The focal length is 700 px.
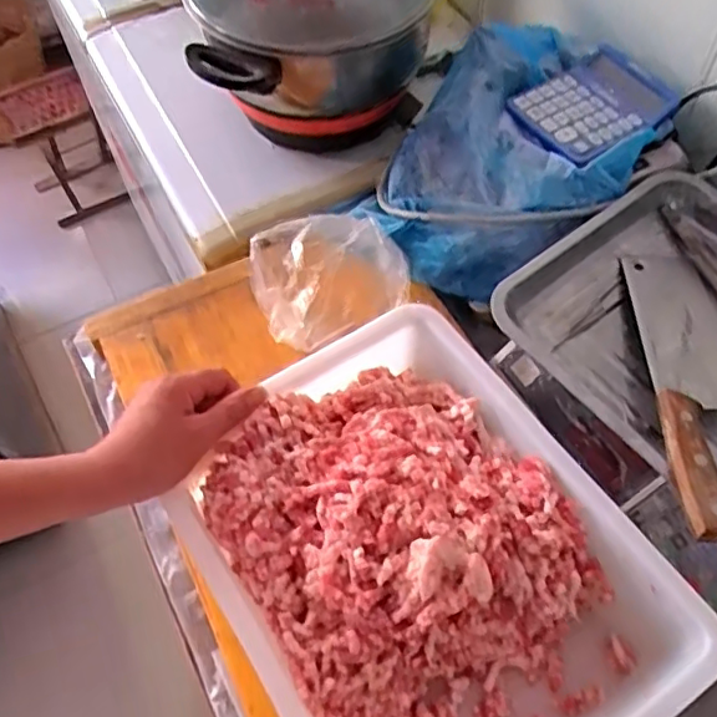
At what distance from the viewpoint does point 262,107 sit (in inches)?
31.56

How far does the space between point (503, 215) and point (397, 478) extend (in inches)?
13.76

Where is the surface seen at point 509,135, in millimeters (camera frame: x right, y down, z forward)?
(162, -240, 741)

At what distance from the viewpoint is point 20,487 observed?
18.43 inches

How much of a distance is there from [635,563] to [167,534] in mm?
433

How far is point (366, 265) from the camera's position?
2.388 ft

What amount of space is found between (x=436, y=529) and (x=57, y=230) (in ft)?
6.31

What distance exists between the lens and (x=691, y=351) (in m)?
0.65

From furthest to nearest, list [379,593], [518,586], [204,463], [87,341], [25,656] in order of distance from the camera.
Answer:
[25,656] > [87,341] > [204,463] > [518,586] > [379,593]

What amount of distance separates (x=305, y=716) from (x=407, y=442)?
0.21 meters

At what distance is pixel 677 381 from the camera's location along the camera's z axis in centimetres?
63.5

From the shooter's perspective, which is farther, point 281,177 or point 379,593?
point 281,177

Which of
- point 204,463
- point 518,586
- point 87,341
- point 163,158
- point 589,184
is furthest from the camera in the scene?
point 163,158

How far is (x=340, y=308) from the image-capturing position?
72.7 cm

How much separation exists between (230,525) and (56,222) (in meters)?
1.79

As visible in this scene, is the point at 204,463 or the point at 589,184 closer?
the point at 204,463

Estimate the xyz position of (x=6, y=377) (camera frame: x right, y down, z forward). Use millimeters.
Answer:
(-758, 42, 1514)

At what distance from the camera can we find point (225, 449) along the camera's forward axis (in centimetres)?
58.7

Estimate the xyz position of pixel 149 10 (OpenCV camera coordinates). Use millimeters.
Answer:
(-319, -533, 1068)

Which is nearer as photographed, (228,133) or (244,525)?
(244,525)

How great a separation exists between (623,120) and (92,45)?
0.73m

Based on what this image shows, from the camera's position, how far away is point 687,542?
0.61 metres

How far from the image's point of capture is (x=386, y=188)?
0.83m
